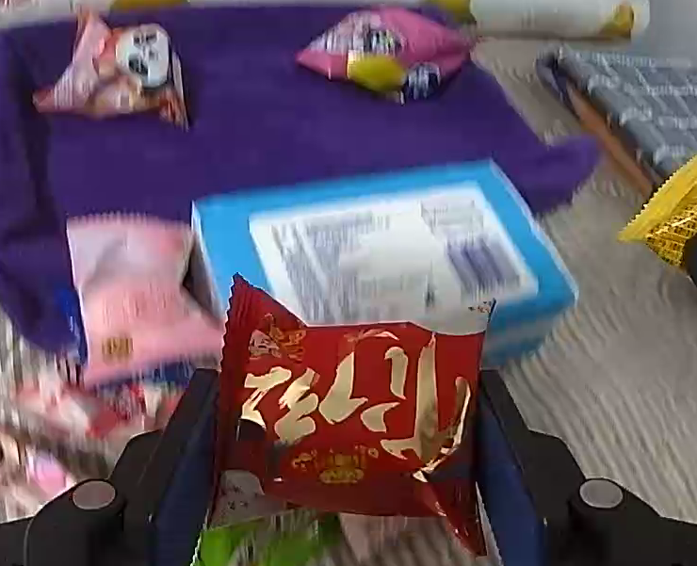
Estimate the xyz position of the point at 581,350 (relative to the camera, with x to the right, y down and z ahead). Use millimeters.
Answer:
(132, 40, 309)

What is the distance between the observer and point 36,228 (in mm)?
243

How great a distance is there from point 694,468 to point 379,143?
0.280m

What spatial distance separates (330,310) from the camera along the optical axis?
0.216 meters

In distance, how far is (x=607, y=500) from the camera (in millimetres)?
73

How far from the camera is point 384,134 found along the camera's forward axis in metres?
0.374

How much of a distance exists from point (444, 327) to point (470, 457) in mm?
124

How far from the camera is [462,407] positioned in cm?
10.3

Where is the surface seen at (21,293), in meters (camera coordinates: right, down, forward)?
(-0.140, 0.007, 0.220)

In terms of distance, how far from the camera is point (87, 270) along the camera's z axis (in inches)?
8.26

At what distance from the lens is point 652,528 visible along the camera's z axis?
66mm

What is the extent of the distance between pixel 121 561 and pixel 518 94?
1.553ft

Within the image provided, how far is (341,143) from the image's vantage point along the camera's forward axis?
359 mm

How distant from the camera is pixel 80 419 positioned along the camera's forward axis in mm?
205

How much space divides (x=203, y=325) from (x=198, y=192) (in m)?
0.125

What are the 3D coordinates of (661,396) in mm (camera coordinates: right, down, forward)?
(182, 69, 299)

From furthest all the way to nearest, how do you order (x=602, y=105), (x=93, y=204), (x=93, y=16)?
(x=602, y=105) > (x=93, y=16) > (x=93, y=204)

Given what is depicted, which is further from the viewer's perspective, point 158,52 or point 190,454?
point 158,52

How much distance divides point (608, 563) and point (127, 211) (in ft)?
0.924

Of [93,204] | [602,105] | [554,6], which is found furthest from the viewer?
[554,6]

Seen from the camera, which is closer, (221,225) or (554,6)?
(221,225)

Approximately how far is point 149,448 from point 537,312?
19.6cm

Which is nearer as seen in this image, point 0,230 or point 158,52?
point 0,230
